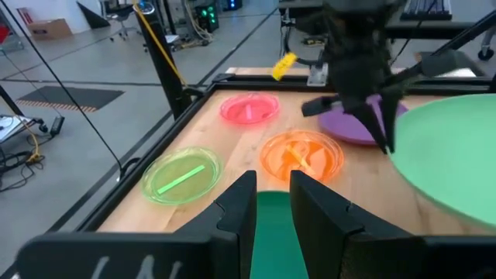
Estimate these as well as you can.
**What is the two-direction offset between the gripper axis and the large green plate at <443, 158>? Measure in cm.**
23.8cm right and 7.3cm down

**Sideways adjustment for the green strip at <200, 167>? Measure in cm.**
11.2cm left

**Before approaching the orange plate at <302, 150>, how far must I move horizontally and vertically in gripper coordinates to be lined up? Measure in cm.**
9.6cm right and 13.7cm down

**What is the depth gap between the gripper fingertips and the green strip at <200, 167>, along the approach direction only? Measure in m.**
0.365m

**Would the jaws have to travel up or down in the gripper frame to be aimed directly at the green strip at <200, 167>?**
down

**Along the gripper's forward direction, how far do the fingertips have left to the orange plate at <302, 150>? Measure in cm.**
38.3cm

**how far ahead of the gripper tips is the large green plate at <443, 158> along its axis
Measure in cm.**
19.7cm

